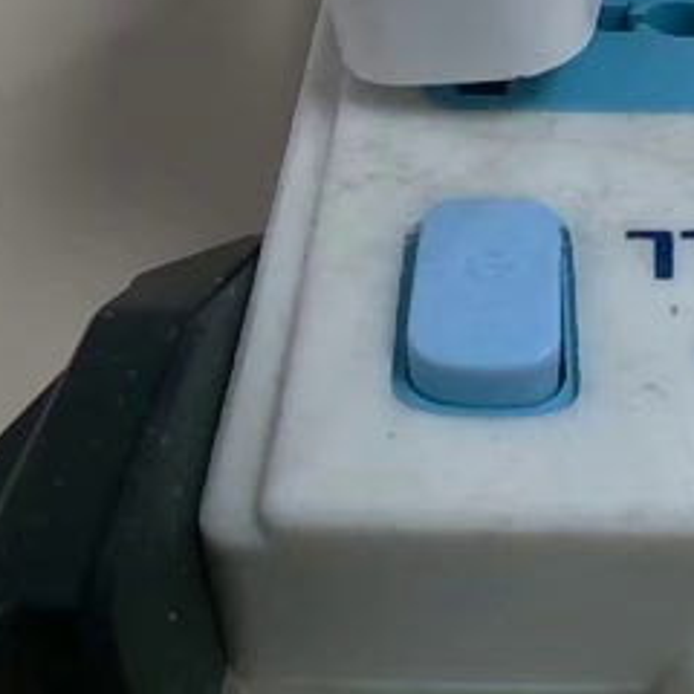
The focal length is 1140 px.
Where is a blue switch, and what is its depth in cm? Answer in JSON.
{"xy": [484, 342], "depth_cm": 7.9}
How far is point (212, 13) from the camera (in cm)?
17.6
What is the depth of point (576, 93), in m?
0.104
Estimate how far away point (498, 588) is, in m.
0.076
